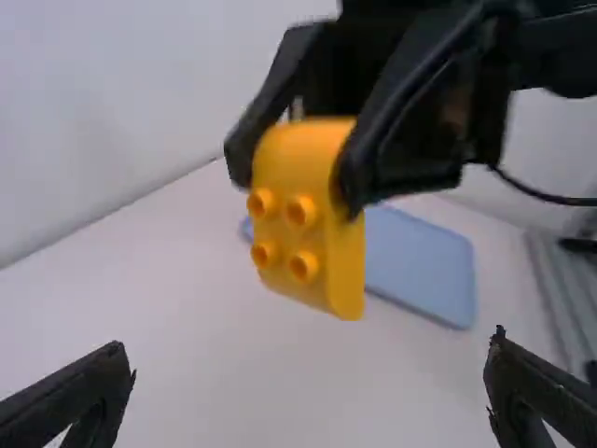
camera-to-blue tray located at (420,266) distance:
24.4 in.
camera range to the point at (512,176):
31.4 in.
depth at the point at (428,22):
4.5 in.
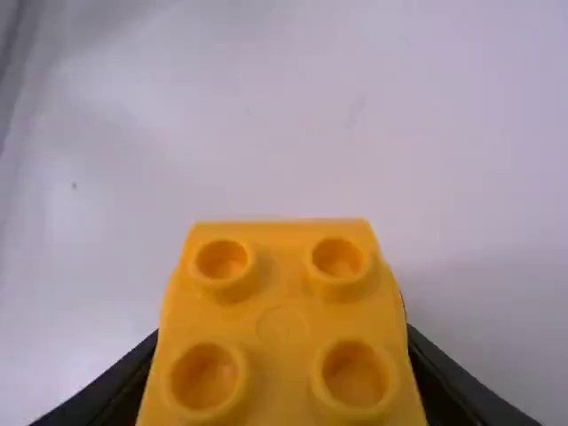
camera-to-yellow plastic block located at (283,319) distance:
2.5 in.
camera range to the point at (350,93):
6.8 in.
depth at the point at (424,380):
2.5 in.
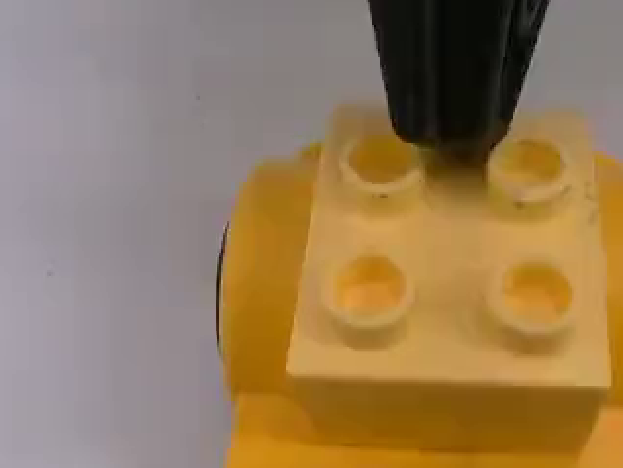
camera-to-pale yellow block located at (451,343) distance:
2.9 in.
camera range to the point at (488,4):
2.7 in.
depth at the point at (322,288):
3.1 in.
